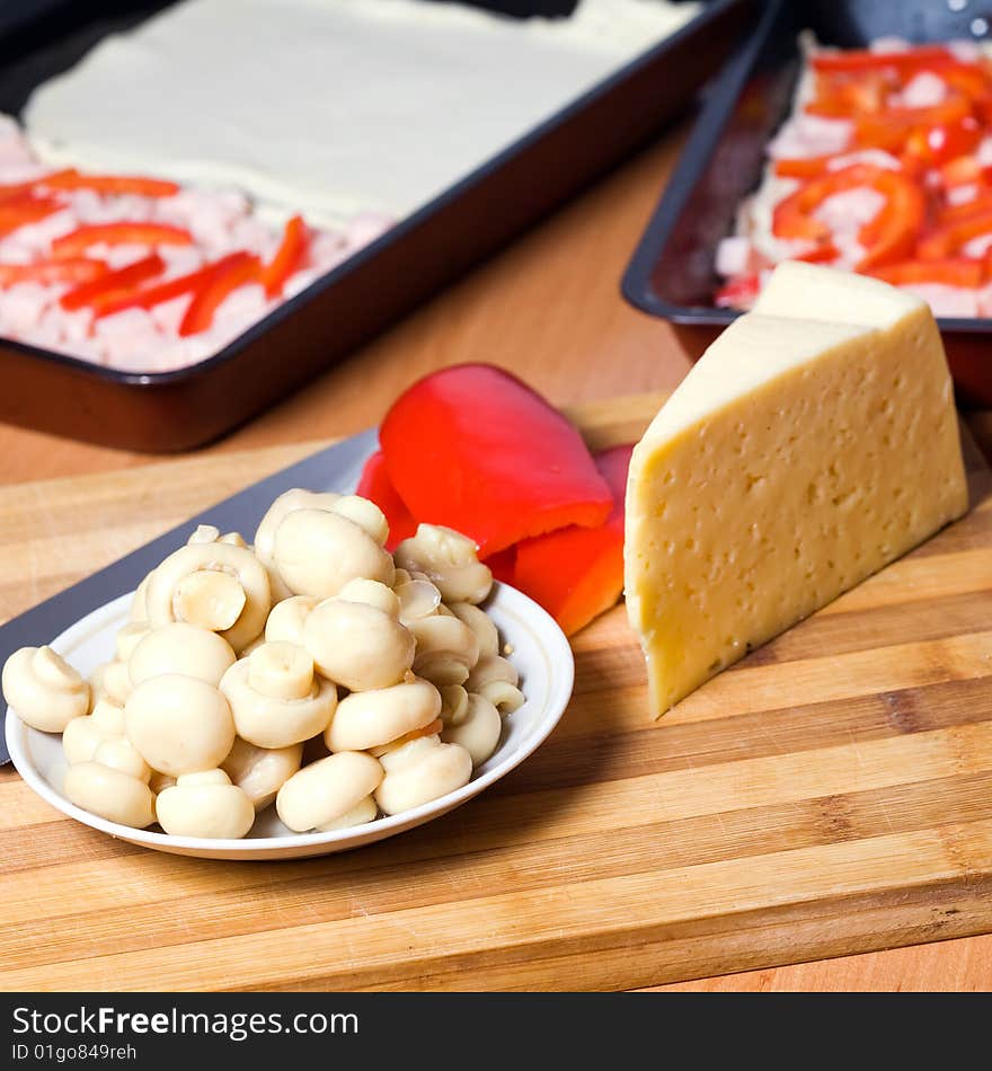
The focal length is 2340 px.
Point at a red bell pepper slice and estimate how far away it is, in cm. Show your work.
Location: (489, 459)
Endpoints: (388, 414), (609, 511)
Size in pixels = √((609 - 388)² + (511 - 414)²) = 241 px
Real size ≈ 6.9 cm
Distance from the camera = focal length · real size / size in pixels = 2340 · 6.9 / 241 = 67.0 cm
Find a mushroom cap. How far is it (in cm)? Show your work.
Location: (327, 554)
Endpoints: (275, 543), (392, 565)
Size in pixels = √((392 - 275)² + (565 - 543)²) = 119 px
Real size ≈ 2.9 cm
Distance from the camera = focal length · real size / size in pixels = 2340 · 2.9 / 119 = 57.0 cm
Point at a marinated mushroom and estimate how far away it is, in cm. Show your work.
Location: (212, 591)
Endpoints: (149, 582), (271, 601)
Size in pixels = √((271 - 149)² + (601 - 582)²) = 123 px
Real size ≈ 3.0 cm
Distance from the camera = focal length · real size / size in pixels = 2340 · 3.0 / 123 = 57.1 cm
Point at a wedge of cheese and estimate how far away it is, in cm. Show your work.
Location: (787, 469)
Endpoints: (652, 706), (912, 297)
Size in pixels = √((912 - 652)² + (706 - 297)²) = 485 px
Real size ≈ 13.3 cm
Distance from the camera = focal length · real size / size in pixels = 2340 · 13.3 / 485 = 64.2 cm
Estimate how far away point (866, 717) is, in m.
0.619
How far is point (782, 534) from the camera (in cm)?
64.6
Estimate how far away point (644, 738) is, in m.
0.617
